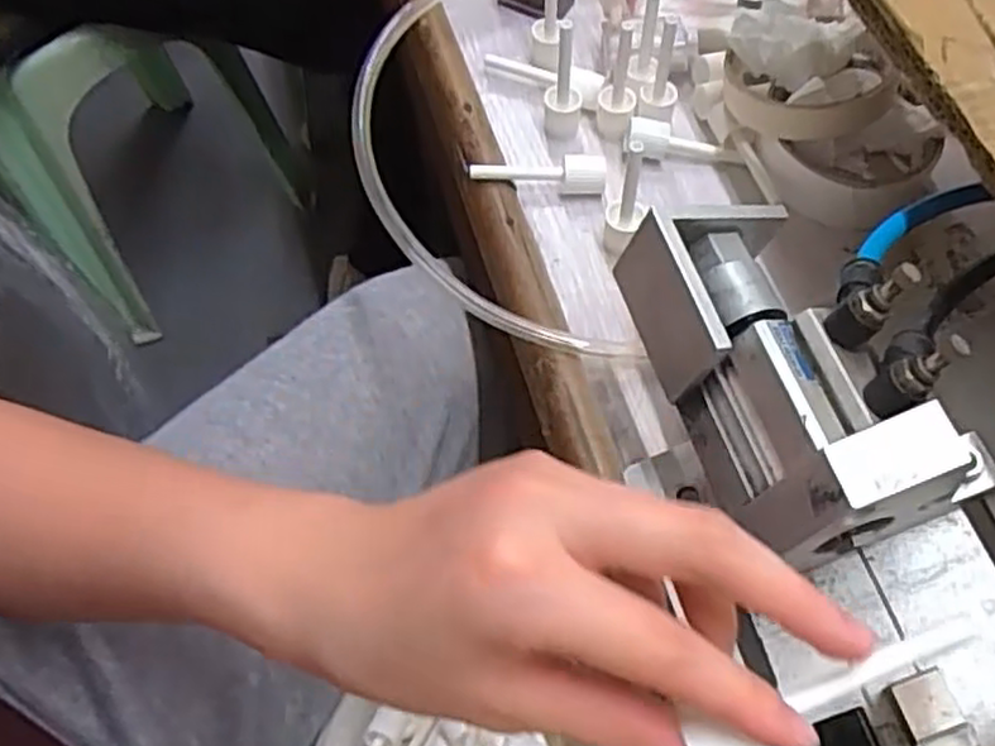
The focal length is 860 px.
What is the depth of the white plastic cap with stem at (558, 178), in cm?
41.3
